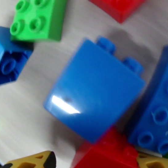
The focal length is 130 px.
Estimate how far the big blue brick at (94,94) sits to the left or right of the gripper tips. Report lengths in centimetres. Use signs: + is right.
Answer:
-0.2
Tell me the distance from the viewpoint to the big blue brick at (94,94). Report lengths in centimetres.
Answer:
5.3
To get my fingers lined up with the red brick at (105,161), which way and how far do I move sideways, in centimetres? Use signs: + is right.
Answer:
0.4
